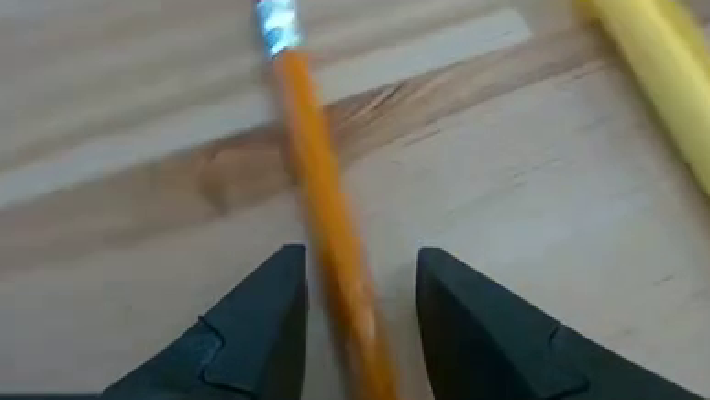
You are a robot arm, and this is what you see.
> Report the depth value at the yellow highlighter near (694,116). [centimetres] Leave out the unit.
10.9
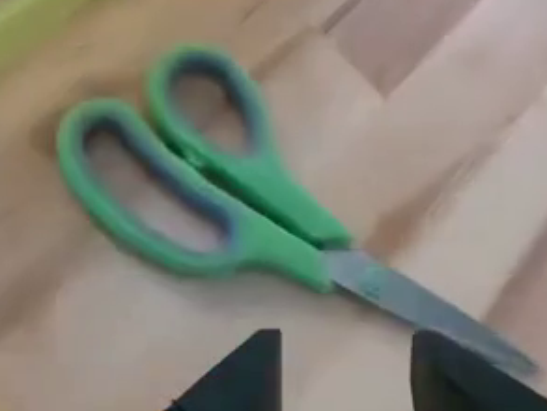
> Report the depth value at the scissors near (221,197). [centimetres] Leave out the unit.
20.7
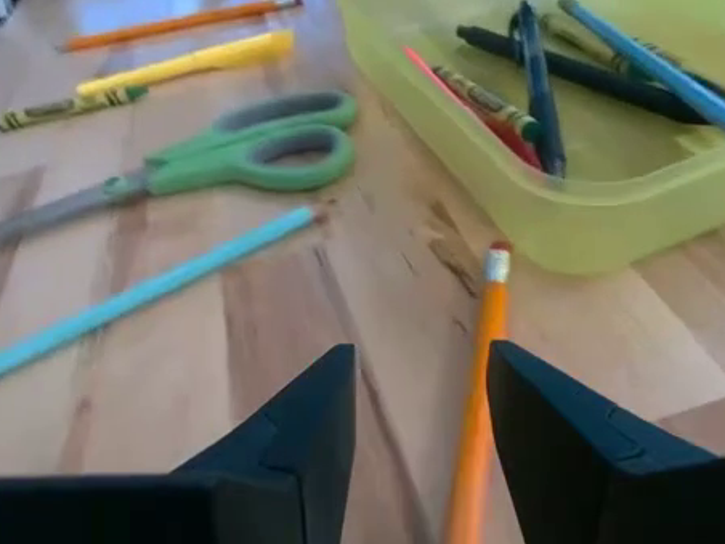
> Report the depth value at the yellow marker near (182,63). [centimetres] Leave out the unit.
32.3
